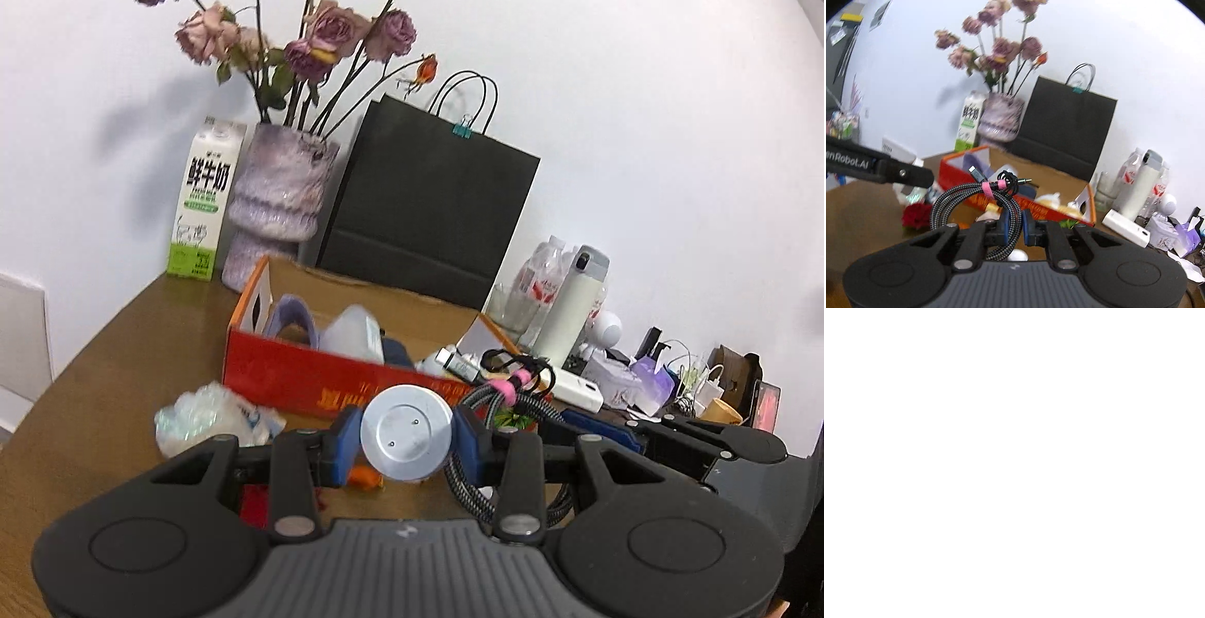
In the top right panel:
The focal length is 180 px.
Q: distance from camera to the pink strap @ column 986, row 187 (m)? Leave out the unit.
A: 0.140
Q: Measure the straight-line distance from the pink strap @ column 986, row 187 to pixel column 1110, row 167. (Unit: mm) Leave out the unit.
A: 556
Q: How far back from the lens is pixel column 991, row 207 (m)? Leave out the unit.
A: 0.318
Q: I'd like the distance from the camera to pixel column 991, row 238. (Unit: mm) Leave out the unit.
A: 90
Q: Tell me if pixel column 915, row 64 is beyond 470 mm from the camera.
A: yes
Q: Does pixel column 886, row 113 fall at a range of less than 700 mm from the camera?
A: no
